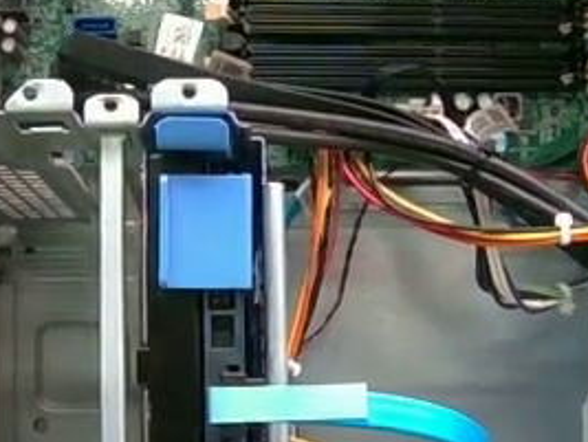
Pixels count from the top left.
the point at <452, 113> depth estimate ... 14 in.
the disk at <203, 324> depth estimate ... 8 in.
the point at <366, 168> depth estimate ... 11 in.
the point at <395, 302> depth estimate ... 14 in.
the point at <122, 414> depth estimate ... 8 in.
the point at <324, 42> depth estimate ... 14 in.
